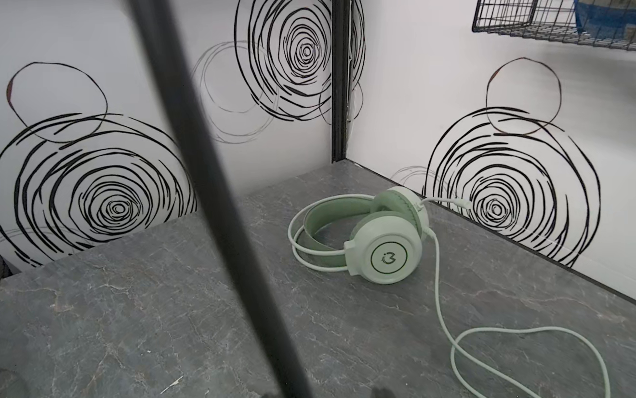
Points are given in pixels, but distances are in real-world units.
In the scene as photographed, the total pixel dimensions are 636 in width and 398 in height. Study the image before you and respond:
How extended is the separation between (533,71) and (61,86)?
2.438ft

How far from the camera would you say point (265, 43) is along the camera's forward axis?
699 millimetres

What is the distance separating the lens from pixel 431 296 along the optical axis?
1.478ft

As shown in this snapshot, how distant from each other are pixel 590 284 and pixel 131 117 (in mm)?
793

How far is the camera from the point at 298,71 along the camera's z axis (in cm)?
77.2

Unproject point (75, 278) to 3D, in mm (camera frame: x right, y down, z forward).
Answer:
(-369, 114, 495)

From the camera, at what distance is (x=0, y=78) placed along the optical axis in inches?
18.94

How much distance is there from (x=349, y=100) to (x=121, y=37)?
1.680 ft

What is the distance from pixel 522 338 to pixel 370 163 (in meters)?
0.55

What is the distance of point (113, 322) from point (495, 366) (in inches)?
18.85

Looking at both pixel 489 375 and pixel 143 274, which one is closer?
pixel 489 375

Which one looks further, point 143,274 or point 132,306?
point 143,274

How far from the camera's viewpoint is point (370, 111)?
82.1 cm

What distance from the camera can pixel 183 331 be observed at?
1.344ft

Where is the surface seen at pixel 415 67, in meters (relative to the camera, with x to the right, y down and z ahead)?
(0.204, -0.256, 0.690)

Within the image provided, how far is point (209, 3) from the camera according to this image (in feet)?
2.01

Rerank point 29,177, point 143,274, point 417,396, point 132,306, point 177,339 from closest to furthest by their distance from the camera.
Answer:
point 417,396 → point 177,339 → point 132,306 → point 143,274 → point 29,177

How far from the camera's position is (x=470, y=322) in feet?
1.35

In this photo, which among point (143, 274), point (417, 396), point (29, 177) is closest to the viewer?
point (417, 396)

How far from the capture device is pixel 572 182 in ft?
1.66

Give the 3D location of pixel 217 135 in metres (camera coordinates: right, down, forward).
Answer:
(-0.213, -0.124, 0.701)

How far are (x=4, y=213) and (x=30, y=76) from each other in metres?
0.21

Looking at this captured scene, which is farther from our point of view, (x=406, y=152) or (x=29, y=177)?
(x=406, y=152)
